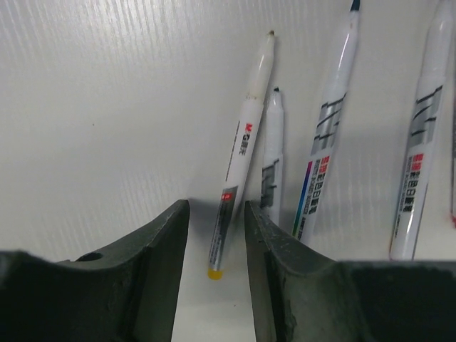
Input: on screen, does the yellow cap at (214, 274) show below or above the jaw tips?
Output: Below
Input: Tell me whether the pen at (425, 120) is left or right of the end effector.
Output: Right
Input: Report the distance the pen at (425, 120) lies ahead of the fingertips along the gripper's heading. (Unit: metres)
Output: 0.015 metres
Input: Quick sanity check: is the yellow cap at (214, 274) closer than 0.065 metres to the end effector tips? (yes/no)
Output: Yes
